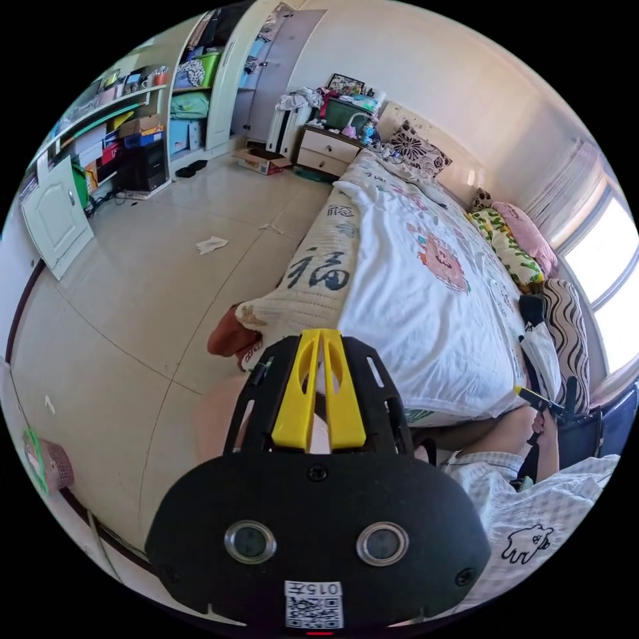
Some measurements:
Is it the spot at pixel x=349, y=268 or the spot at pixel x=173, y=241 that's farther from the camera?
the spot at pixel x=173, y=241

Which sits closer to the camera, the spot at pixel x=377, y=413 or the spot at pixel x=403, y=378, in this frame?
the spot at pixel x=377, y=413

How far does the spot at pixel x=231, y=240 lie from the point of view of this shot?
798 mm

